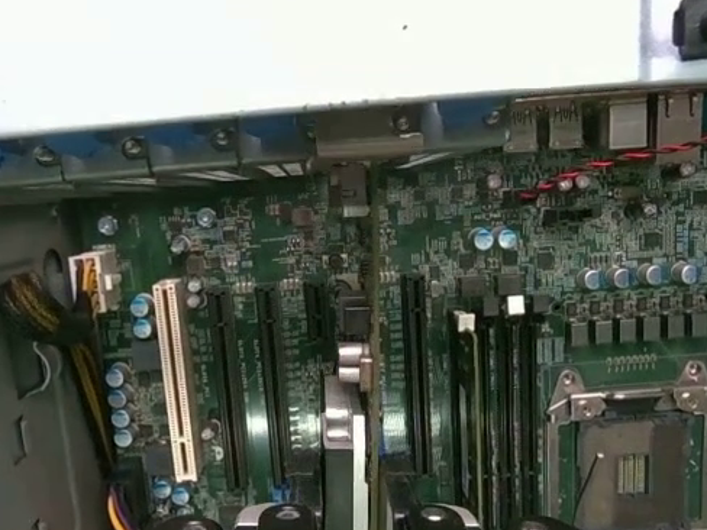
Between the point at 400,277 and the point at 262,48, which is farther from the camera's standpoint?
the point at 400,277

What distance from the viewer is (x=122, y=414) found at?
23.5cm

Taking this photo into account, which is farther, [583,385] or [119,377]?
[583,385]

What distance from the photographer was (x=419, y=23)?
0.288 feet

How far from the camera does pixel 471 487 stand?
0.255 m

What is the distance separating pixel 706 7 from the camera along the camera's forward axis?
91mm

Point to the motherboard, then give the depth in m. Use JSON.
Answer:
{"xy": [552, 217], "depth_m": 0.241}

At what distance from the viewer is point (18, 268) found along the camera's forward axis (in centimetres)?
19.0

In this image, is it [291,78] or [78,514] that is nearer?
[291,78]

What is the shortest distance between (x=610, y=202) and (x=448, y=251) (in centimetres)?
7.1

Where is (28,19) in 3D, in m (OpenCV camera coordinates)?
(-0.049, -0.037, 0.083)

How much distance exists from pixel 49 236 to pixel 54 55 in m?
0.153

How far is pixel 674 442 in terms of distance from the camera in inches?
10.21

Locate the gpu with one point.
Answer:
(348, 433)

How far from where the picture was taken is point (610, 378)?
25.6 centimetres

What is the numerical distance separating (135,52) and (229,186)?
0.151m

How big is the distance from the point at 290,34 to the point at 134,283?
0.176m

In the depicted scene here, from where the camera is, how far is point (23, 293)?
169 millimetres

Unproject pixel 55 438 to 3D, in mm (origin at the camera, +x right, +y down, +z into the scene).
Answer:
(-113, 66, 208)
